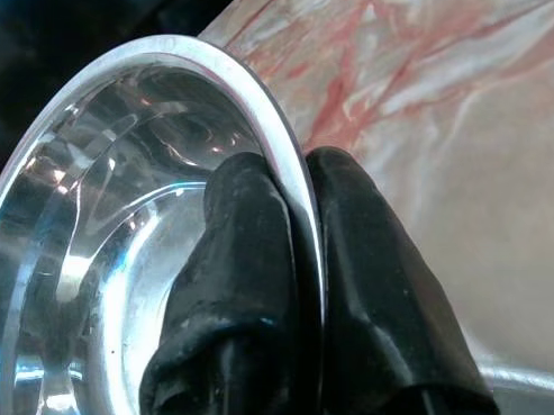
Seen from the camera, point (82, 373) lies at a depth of 15.9 cm.
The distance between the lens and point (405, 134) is 26.5 cm.
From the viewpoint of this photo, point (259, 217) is 6.3 cm away.
